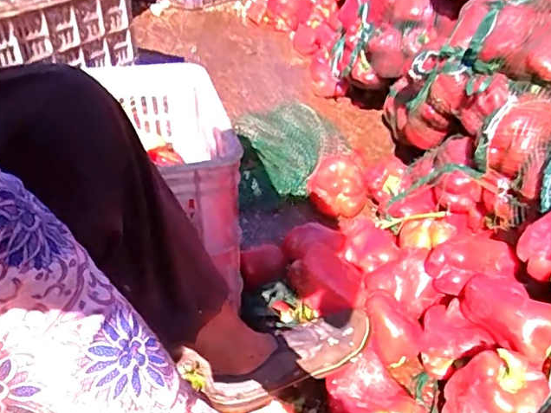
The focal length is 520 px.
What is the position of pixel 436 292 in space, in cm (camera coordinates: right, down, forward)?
(23.2, 12.5, 74.4)

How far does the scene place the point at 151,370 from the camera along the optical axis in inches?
10.51

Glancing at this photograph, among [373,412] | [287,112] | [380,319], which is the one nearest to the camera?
[373,412]

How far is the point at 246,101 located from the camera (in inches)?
59.85

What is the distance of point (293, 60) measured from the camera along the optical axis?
5.838 ft

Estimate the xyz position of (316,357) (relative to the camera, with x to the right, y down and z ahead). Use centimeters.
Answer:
(5.1, 18.8, 62.7)

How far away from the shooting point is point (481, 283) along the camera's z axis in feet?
2.119

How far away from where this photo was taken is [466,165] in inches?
33.61

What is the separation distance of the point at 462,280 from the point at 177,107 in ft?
1.619

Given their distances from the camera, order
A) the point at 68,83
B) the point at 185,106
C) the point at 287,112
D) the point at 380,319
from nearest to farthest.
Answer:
the point at 68,83
the point at 380,319
the point at 185,106
the point at 287,112

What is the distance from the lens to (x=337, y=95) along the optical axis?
1502 millimetres

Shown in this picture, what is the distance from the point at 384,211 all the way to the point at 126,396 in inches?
29.94

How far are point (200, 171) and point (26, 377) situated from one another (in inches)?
12.88

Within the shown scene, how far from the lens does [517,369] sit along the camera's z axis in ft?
1.851

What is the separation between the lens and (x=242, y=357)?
596 millimetres

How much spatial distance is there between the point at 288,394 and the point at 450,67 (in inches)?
25.01

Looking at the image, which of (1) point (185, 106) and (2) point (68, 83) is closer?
(2) point (68, 83)

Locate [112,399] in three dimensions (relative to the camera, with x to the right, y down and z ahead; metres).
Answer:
(-0.083, 0.098, 0.253)

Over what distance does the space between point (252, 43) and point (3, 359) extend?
1739 millimetres

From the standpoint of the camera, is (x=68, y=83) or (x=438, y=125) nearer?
(x=68, y=83)

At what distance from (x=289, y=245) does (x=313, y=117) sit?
1.235ft

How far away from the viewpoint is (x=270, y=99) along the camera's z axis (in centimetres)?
150.2

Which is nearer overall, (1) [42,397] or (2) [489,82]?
(1) [42,397]
